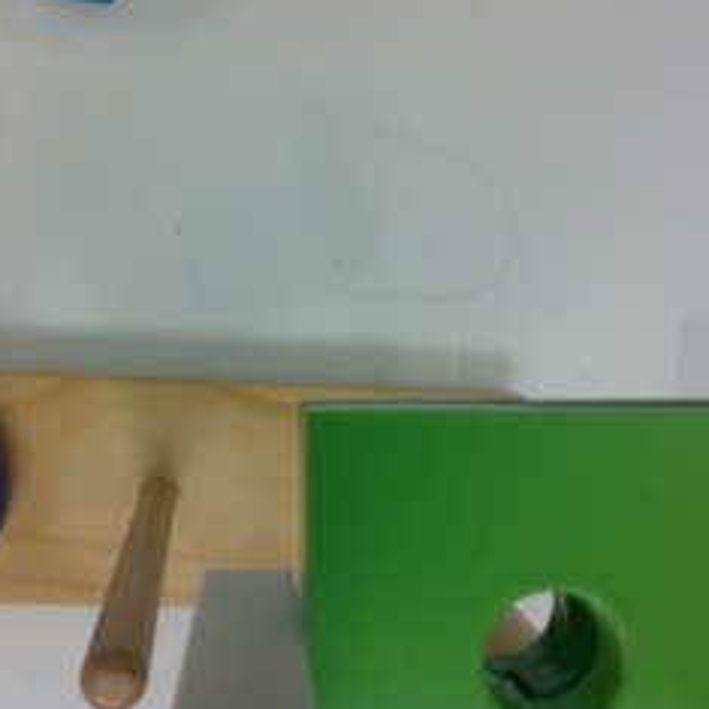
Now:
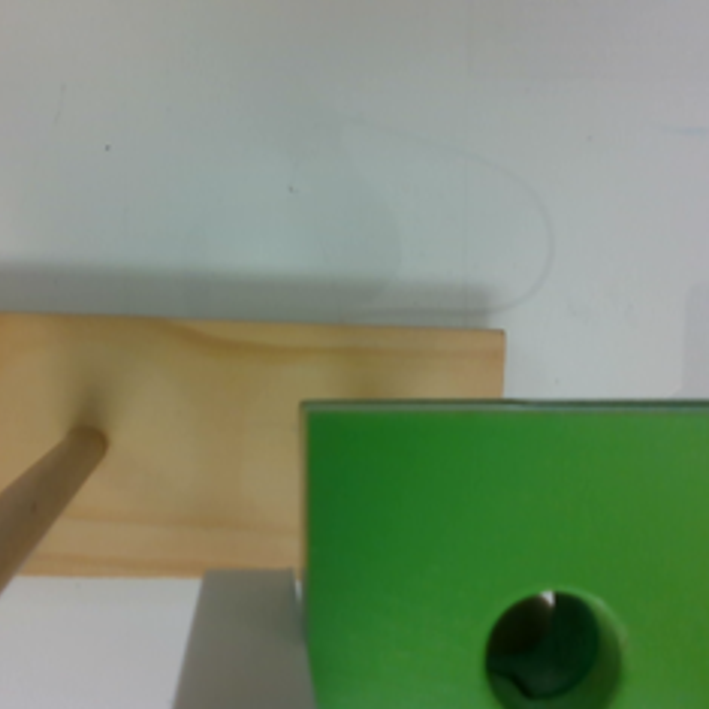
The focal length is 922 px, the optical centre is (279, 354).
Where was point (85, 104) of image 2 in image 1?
[158, 193]
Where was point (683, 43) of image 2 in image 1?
[680, 144]
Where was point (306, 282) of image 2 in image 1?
[347, 349]
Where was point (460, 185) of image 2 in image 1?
[483, 266]
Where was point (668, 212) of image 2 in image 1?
[664, 291]
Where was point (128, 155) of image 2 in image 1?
[194, 238]
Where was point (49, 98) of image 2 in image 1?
[127, 188]
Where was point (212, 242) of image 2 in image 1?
[267, 314]
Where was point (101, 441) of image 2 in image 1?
[172, 491]
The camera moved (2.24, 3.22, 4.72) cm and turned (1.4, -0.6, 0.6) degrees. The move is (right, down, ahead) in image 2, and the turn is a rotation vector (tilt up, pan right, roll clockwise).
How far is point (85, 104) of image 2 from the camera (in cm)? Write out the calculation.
Same point in image 1: (158, 193)
Lens distortion: small
With the camera's turn undone = (158, 193) rotated by (-1.4, 0.6, -0.6) degrees = (167, 218)
Parallax in y = 218 - 104 = 114 px
Pixels from centre = 218 - 354 = -136 px
Depth = (focal length * move down - pixels from centre * move ahead) / parallax = (922 * 3.22 - (-136) * 4.72) / 114 = (2968.84 - (-641.92)) / 114 = 3610.76 / 114 = 31.7 cm
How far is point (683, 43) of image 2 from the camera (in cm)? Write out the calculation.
Same point in image 1: (680, 144)
Lens distortion: small
With the camera's turn undone = (680, 144) rotated by (-1.4, 0.6, -0.6) degrees = (687, 162)
Parallax in y = 162 - 43 = 119 px
Pixels from centre = 162 - 354 = -192 px
Depth = (focal length * move down - pixels from centre * move ahead) / parallax = (922 * 3.22 - (-192) * 4.72) / 119 = (2968.84 - (-906.24)) / 119 = 3875.08 / 119 = 32.6 cm
